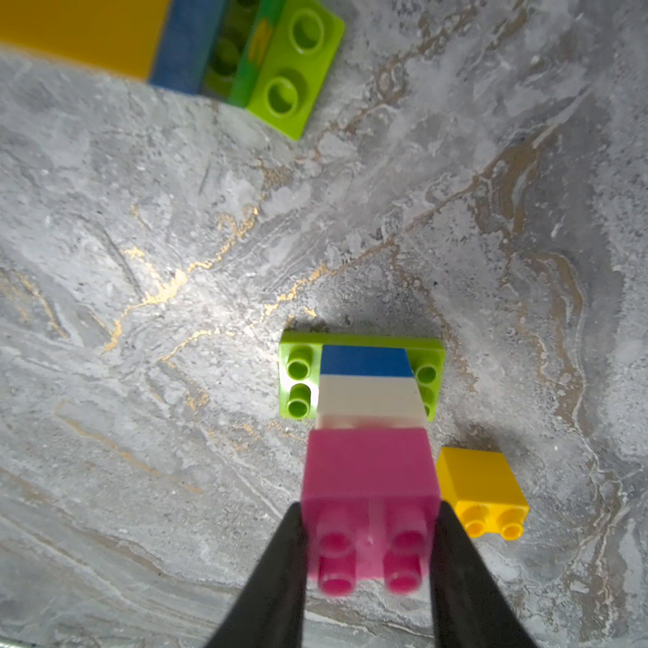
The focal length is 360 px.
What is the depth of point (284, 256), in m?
0.13
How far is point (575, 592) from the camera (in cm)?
22.9
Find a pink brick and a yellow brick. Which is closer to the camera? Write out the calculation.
Pink brick: pixel (369, 478), depth ≈ 8.4 cm
Yellow brick: pixel (480, 487), depth ≈ 15.5 cm
Comparison: 8.4 < 15.5
Closer to the camera: pink brick
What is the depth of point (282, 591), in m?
0.07
